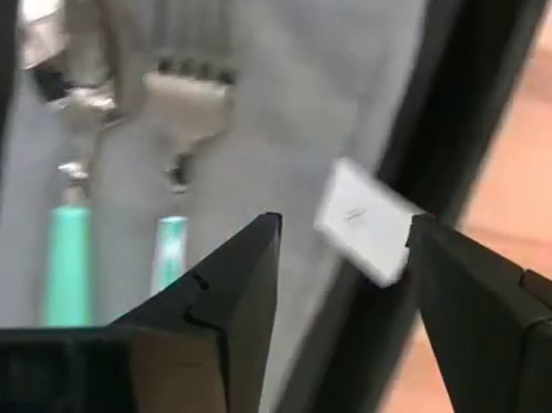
<question>The grey napkin at 285,53 stays put; if you carried the fork at 189,101 there, would you move it right or left across the image?</question>
<answer>right</answer>
<question>In the wrist camera image, does the fork at 189,101 need to be moved right or left to be at the spoon at 64,27?</question>
<answer>left</answer>
<question>which vertical way in the frame should the gripper move to stay clear of the spoon at 64,27?</question>
<answer>down</answer>
